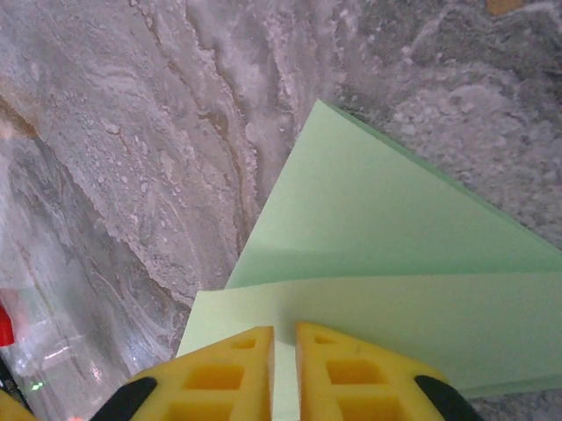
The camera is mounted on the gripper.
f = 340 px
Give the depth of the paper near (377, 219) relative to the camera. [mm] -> 84 mm
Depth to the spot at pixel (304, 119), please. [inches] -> 3.7 in
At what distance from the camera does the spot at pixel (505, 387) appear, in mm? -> 74 mm
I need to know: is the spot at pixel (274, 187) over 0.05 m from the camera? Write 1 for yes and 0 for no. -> 1
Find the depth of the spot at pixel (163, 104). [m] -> 0.128 m
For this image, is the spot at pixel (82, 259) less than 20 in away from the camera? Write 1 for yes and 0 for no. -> 1
